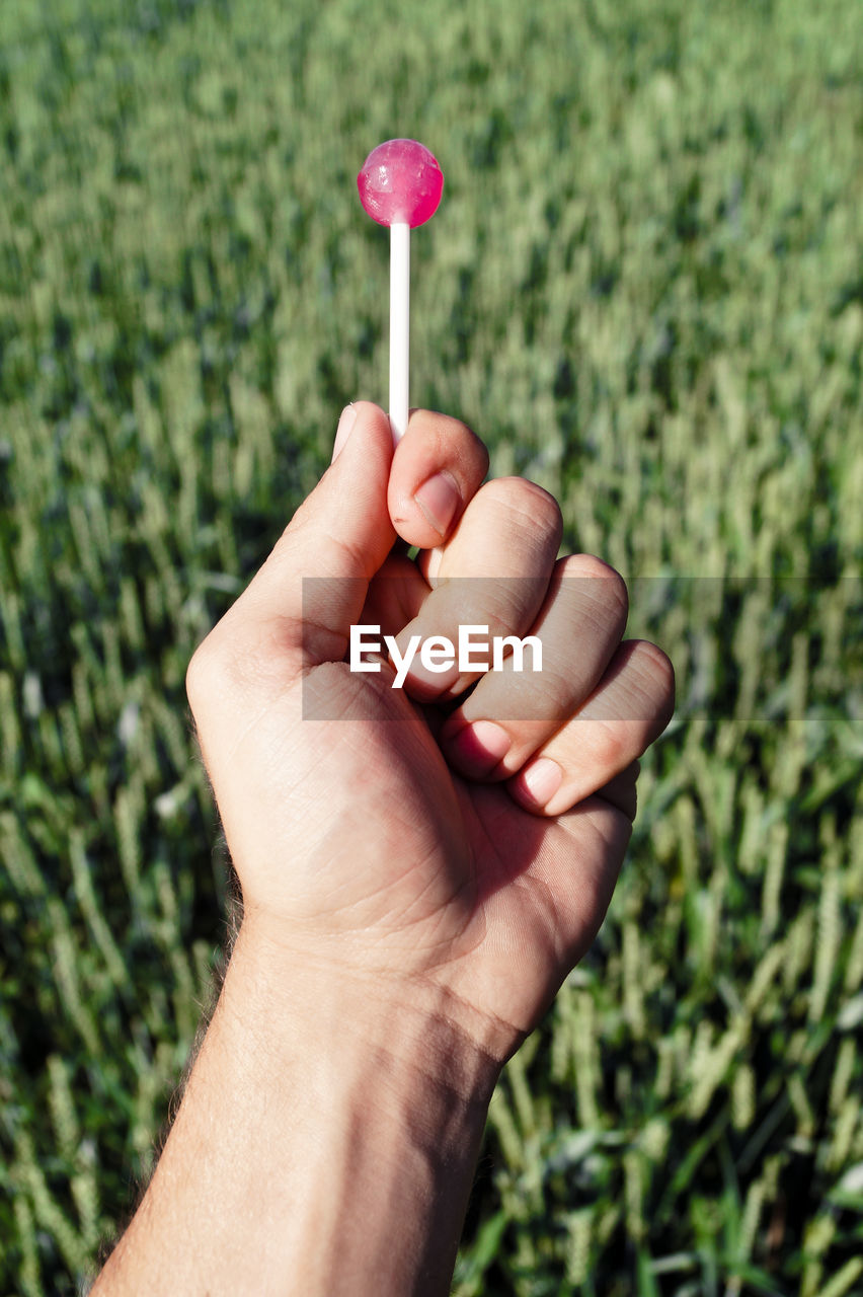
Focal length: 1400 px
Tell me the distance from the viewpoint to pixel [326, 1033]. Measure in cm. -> That's 33.9 cm.
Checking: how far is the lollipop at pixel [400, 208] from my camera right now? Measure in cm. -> Somewhere near 36.1 cm.
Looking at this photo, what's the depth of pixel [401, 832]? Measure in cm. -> It's roughly 36.2 cm from the lens.
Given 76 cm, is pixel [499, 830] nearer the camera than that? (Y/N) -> Y
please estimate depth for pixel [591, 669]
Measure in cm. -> Estimated at 38.5 cm.
